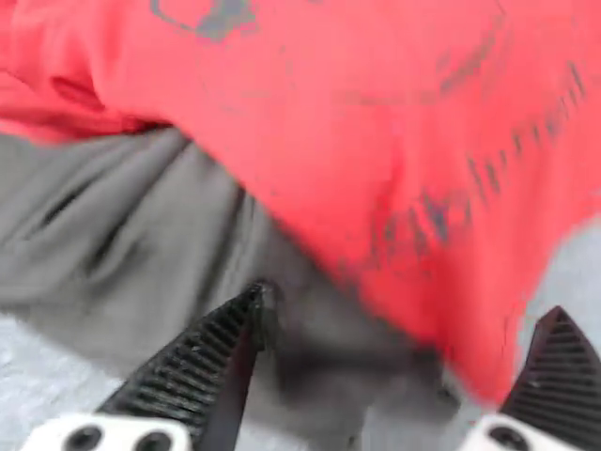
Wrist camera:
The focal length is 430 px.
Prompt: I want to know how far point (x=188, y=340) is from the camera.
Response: 0.10 m

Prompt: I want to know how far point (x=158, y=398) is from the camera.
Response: 0.08 m

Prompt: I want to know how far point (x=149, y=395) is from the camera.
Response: 0.08 m

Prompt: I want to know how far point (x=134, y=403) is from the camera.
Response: 0.08 m

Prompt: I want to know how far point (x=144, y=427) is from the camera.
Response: 0.07 m

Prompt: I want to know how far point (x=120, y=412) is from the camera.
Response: 0.08 m

